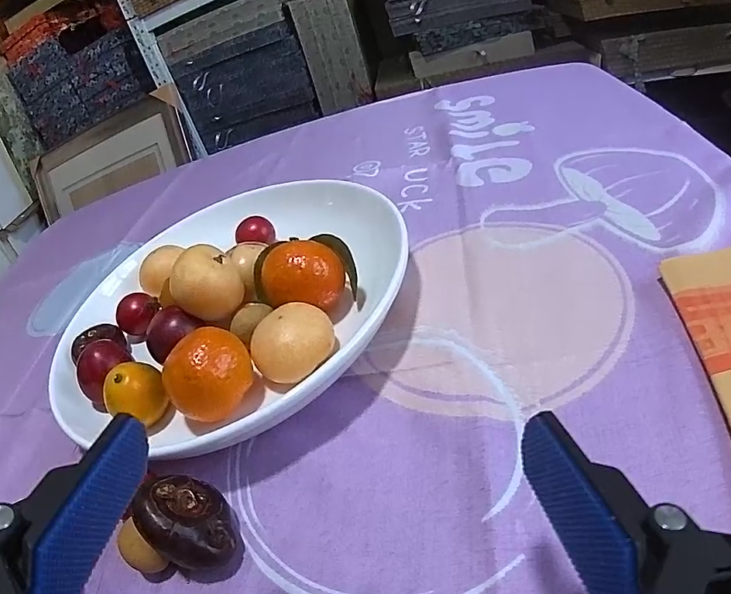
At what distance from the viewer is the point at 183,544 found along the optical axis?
0.16 m

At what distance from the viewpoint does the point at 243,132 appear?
136.5 cm

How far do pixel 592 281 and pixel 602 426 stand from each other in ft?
0.32

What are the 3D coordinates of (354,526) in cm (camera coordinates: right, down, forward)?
(-0.4, 9.5, 18.2)

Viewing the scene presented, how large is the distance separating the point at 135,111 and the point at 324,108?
0.58m

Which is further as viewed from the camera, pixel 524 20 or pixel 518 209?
pixel 524 20

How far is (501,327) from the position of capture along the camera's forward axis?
0.25 m

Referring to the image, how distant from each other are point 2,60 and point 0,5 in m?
0.22

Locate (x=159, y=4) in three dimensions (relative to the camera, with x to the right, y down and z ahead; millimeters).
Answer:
(-578, -841, 1079)

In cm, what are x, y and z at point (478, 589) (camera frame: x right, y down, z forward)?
(4.3, 10.6, 14.6)

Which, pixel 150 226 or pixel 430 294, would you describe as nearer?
pixel 430 294

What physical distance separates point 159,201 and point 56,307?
212 millimetres

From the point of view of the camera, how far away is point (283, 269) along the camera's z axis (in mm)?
259

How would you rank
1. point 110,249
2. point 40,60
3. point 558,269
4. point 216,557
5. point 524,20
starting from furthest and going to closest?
point 40,60, point 524,20, point 110,249, point 558,269, point 216,557

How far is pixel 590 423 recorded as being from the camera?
0.18 m

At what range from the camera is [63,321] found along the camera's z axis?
0.41 metres

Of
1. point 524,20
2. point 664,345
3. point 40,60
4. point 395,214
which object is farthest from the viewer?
point 40,60

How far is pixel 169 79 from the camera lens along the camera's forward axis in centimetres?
125.1

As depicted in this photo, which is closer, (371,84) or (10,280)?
(10,280)

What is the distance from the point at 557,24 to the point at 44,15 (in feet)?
5.54

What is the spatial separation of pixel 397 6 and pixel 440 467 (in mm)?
1244

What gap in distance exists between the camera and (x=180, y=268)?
257 millimetres

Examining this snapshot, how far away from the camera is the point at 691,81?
1.02 metres
